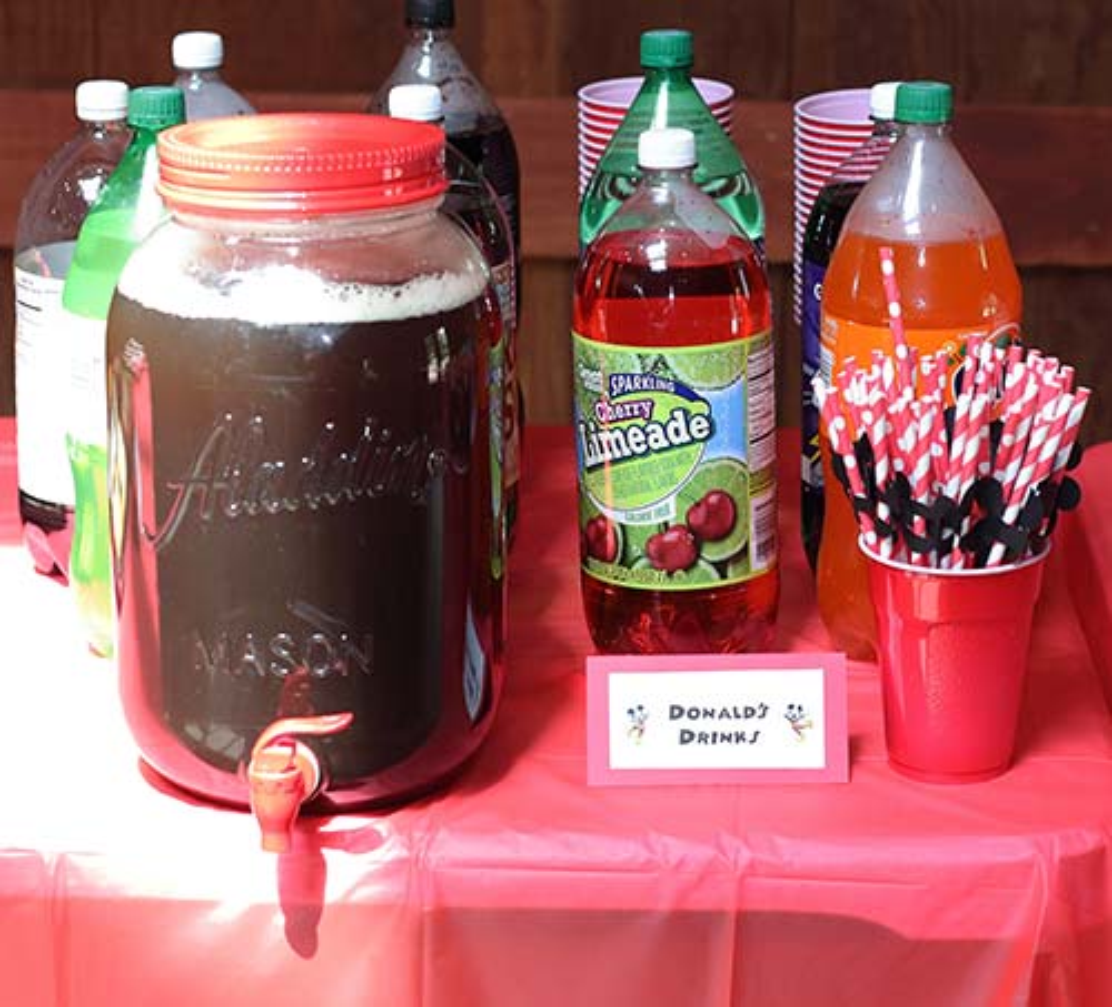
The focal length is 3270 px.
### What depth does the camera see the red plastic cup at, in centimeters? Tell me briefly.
It's about 165 centimeters away.

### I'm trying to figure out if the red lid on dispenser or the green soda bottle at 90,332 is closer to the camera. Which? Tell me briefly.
the red lid on dispenser

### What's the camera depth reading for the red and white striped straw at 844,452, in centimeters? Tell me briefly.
Roughly 163 centimeters.

